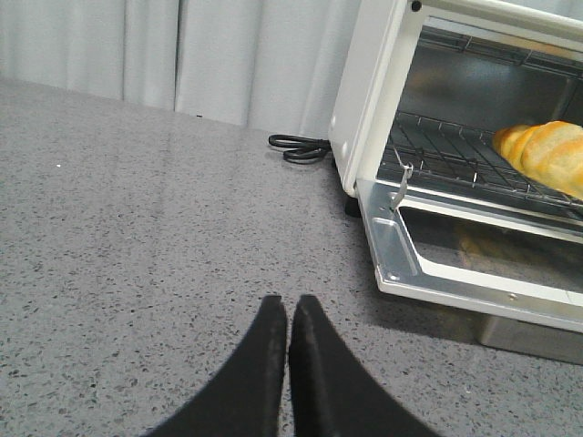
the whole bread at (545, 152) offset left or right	right 21.4cm
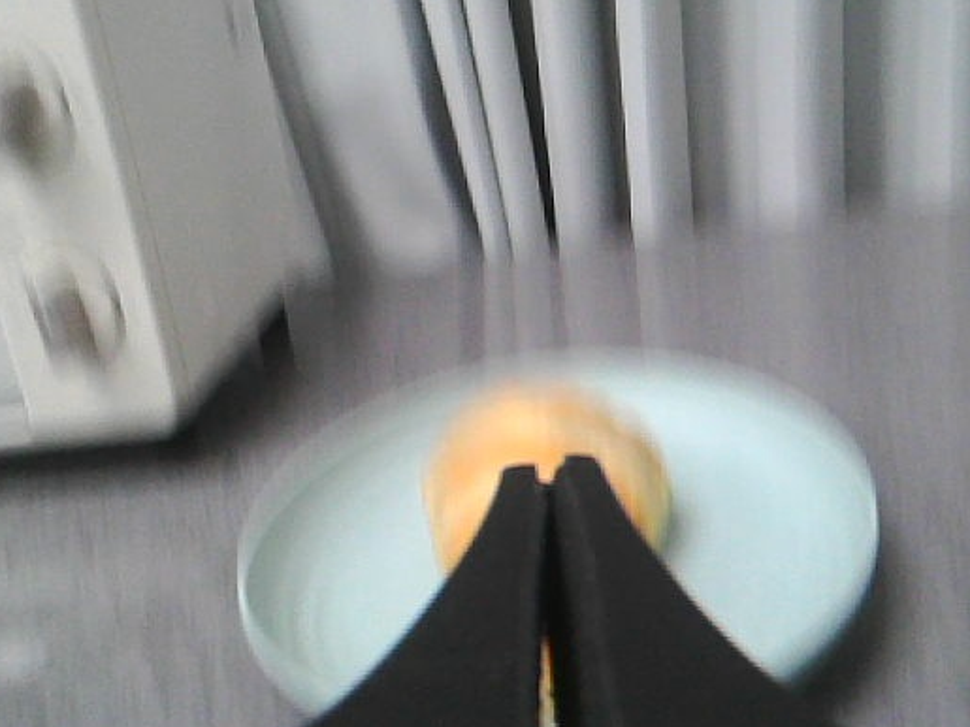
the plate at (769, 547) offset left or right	right 7.0cm
